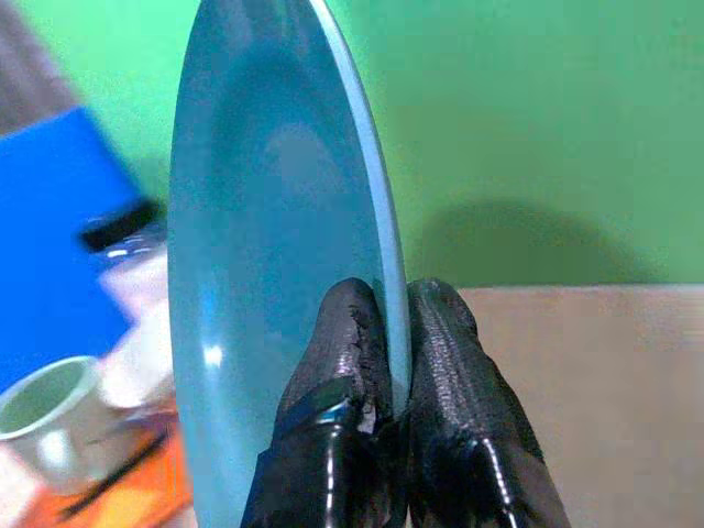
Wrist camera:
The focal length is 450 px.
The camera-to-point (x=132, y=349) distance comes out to 410 mm.
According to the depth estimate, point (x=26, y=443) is 324 mm from the camera.
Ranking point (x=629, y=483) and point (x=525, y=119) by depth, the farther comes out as point (x=525, y=119).
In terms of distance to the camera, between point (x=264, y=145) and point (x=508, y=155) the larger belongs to point (x=508, y=155).
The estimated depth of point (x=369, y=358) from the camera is 68 mm.
